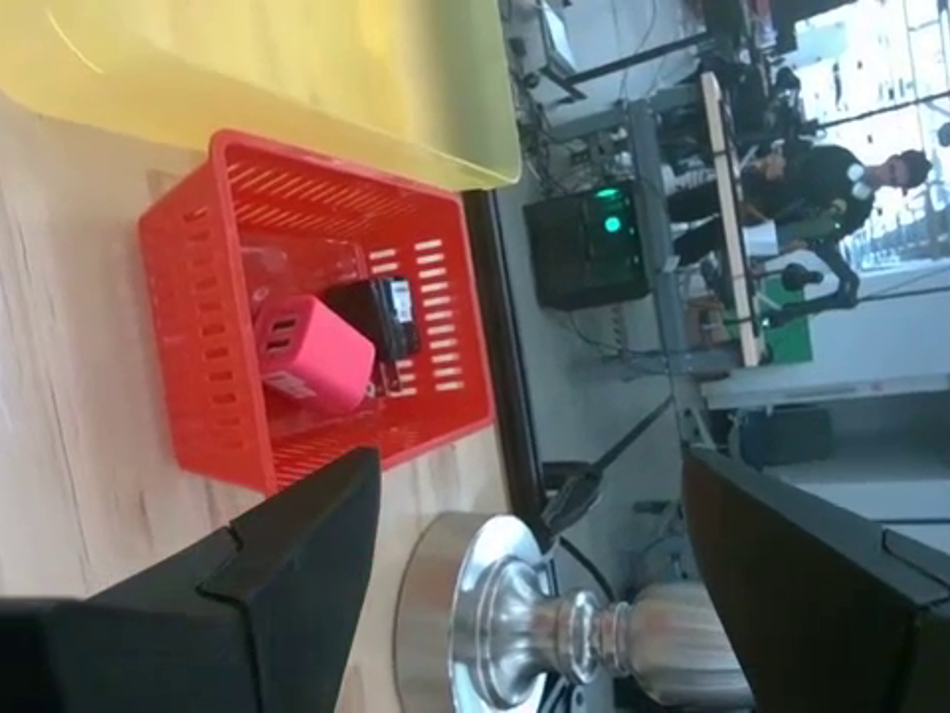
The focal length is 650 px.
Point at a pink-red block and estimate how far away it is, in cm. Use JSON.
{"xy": [313, 355], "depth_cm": 24.0}
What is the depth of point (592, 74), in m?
3.023
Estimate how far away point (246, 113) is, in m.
0.203
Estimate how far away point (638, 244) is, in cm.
263.6
